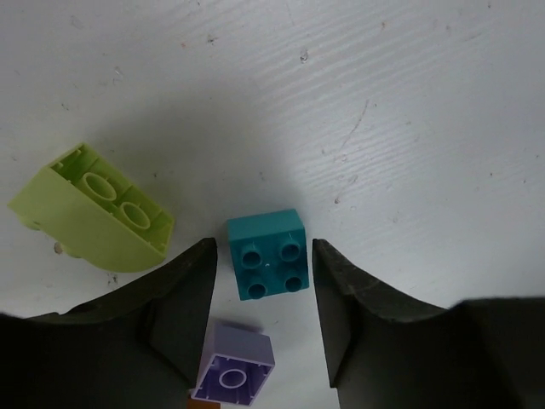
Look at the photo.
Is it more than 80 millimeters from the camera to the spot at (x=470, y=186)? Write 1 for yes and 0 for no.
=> 1
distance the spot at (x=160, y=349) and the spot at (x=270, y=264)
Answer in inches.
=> 2.5 inches
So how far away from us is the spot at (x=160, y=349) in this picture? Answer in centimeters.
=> 8.1 centimeters
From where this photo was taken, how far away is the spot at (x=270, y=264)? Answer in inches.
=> 5.4 inches
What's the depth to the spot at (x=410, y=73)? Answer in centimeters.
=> 13.5 centimeters
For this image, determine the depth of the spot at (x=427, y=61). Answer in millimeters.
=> 134 millimeters
